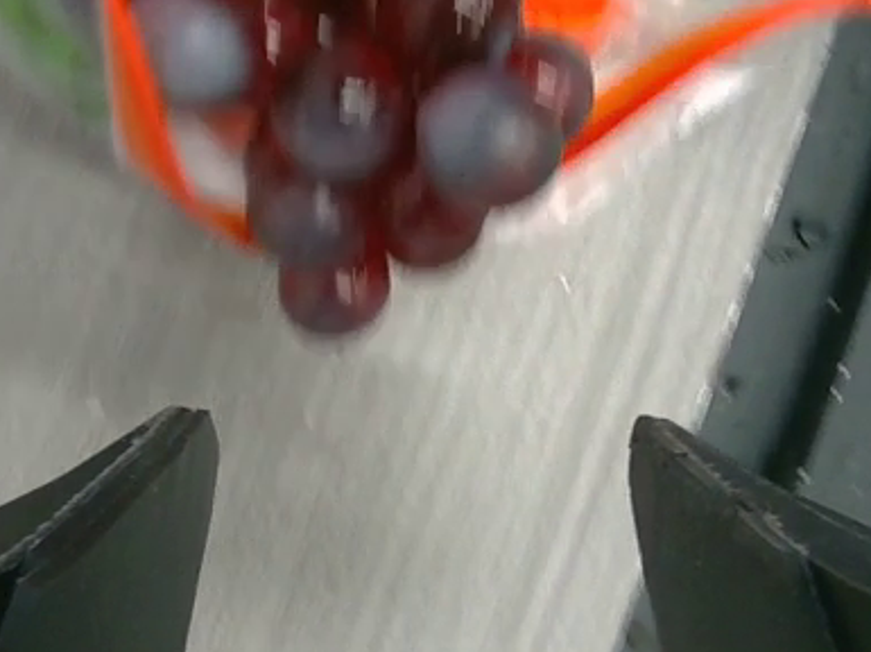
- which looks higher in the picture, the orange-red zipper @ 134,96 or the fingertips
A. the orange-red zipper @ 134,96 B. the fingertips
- A. the orange-red zipper @ 134,96
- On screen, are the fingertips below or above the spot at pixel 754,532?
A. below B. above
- B. above
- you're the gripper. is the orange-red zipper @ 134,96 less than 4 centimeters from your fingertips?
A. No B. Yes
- A. No
